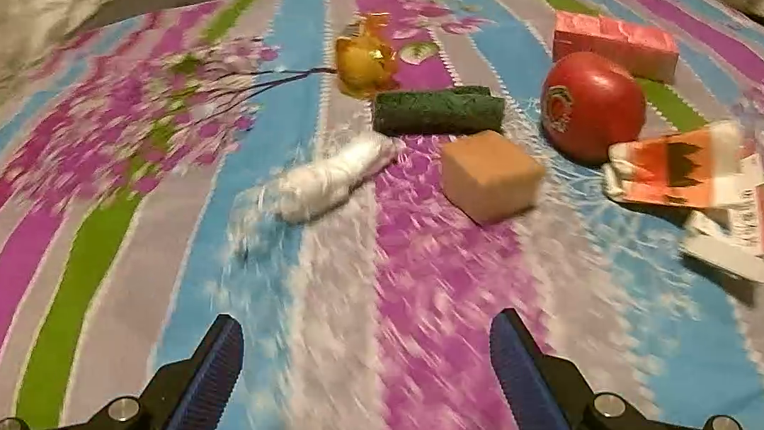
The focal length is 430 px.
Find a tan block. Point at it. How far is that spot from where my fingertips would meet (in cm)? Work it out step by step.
Where the fingertips would meet: pixel (367, 326), depth ≈ 13.1 cm
Tan block: pixel (492, 176), depth ≈ 22.2 cm
Forward = object depth - fingertip depth = 22.2 - 13.1 = 9.1 cm
Right of the fingertips ≈ 6.6 cm
Down from the fingertips ≈ -5.4 cm
Straight-line distance = √(forward² + right² + down²) = √(9.1² + 6.6² + (-5.4)²) = 12.5 cm
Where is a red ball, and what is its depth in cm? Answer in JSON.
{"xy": [593, 105], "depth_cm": 25.1}
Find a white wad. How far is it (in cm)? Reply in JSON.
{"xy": [326, 182], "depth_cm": 26.1}
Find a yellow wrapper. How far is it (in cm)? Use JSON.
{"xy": [362, 59], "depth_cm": 36.6}
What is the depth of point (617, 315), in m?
0.184
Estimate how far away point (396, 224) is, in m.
0.249
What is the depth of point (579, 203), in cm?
24.2
